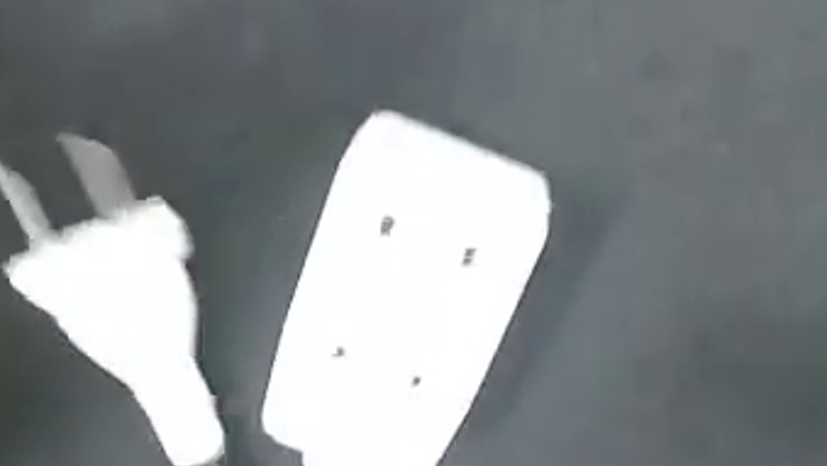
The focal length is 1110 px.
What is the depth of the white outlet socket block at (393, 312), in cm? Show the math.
Actual size ≈ 3.2 cm
Endpoints: (303, 276), (496, 353)
Size in pixels = √((496 - 303)² + (353 - 276)²) = 208 px
Distance from the camera = focal length × actual size / size in pixels = 1110 × 3.2 / 208 = 17.1 cm
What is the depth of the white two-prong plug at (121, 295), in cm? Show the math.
Actual size ≈ 2.5 cm
Endpoints: (71, 340), (186, 237)
Size in pixels = √((186 - 71)² + (340 - 237)²) = 154 px
Distance from the camera = focal length × actual size / size in pixels = 1110 × 2.5 / 154 = 18.0 cm
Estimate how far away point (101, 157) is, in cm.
17.0
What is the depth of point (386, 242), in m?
0.165
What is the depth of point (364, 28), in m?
0.160
